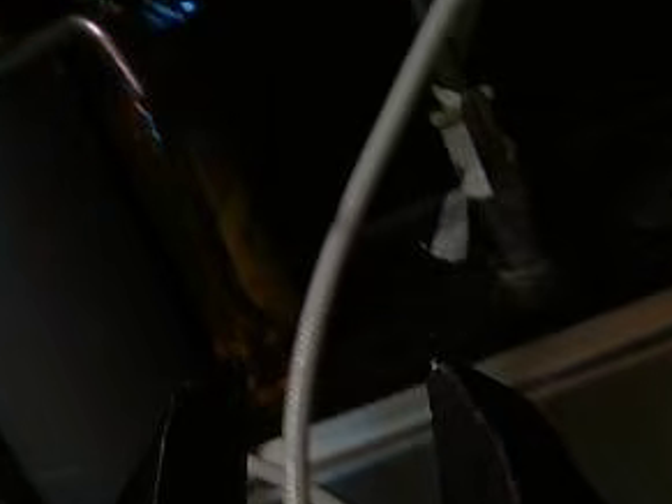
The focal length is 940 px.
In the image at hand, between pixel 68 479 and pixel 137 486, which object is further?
pixel 68 479

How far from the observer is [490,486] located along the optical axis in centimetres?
8.7

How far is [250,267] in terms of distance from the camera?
0.508 m

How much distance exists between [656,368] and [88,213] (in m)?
0.283

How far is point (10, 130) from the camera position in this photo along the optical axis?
422 millimetres

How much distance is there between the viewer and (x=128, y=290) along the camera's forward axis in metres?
0.467

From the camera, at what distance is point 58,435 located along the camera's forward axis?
0.463 m

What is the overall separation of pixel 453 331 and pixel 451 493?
0.405 m

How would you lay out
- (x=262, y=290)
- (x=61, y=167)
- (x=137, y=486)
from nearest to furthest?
(x=137, y=486), (x=61, y=167), (x=262, y=290)

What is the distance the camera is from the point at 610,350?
45.4 centimetres

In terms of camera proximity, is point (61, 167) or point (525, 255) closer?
point (61, 167)

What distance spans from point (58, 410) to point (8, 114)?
0.150 meters

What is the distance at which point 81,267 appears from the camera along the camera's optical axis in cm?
44.7

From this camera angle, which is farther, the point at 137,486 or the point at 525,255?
the point at 525,255

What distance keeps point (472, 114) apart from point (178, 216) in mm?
160

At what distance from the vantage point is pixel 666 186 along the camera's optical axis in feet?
1.751

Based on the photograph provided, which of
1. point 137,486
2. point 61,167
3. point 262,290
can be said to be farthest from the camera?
point 262,290

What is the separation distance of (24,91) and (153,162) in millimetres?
79

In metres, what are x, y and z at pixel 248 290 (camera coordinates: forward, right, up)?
(0.508, -0.049, -0.021)

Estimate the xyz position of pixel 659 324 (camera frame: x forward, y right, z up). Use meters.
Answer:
(0.454, 0.154, -0.035)

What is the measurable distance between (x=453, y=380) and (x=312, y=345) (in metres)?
0.298

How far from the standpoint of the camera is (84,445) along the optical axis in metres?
0.465

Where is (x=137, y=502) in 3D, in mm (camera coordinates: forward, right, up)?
(79, -17, -22)
